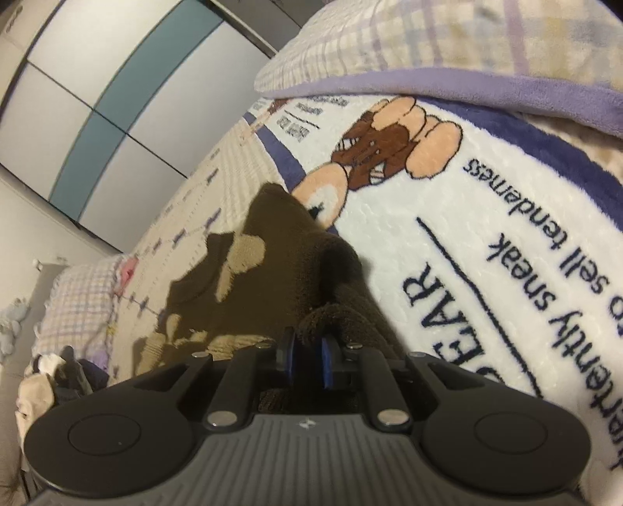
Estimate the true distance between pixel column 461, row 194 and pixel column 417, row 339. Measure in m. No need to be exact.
approximately 0.10 m
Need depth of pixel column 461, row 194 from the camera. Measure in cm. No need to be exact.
approximately 17 cm
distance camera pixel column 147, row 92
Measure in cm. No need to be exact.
approximately 125 cm
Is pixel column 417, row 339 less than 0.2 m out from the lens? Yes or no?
yes
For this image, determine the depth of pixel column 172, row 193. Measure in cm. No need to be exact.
approximately 166 cm
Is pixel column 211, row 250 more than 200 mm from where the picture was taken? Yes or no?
yes
